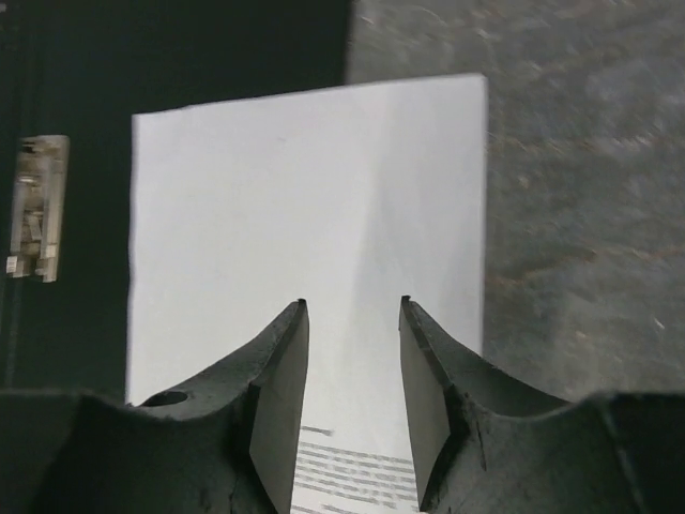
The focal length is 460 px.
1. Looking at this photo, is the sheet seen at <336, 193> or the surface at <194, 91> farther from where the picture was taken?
The surface at <194, 91>.
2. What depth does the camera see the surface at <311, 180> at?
Around 24.4 cm.
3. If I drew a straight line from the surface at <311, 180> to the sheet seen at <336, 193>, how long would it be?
Around 1.6 cm.
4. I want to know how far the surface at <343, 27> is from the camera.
Around 24.0 cm.
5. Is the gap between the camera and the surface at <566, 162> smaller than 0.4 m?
Yes.
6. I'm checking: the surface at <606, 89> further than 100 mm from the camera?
Yes.
